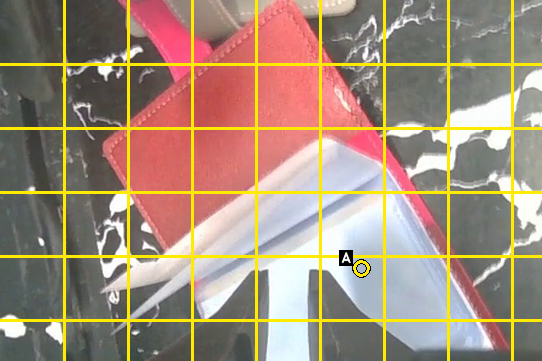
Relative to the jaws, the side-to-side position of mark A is 27 mm right.
